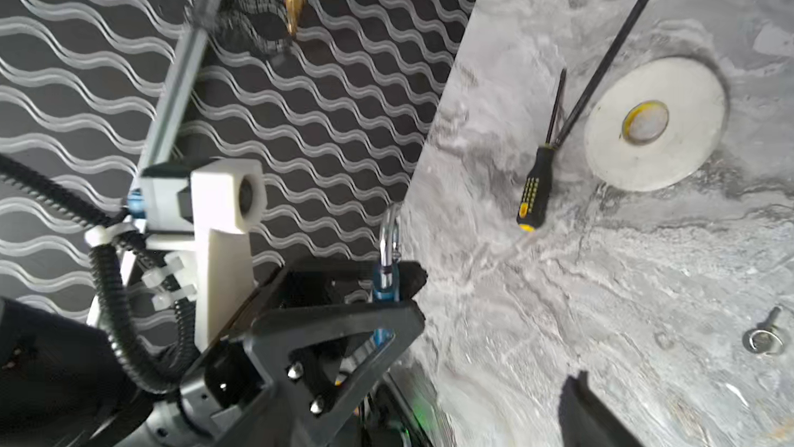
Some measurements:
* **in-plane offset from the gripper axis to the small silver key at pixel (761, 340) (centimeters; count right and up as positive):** (+22.7, -10.2)
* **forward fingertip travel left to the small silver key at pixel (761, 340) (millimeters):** 111
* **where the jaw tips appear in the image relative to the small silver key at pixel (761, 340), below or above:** below
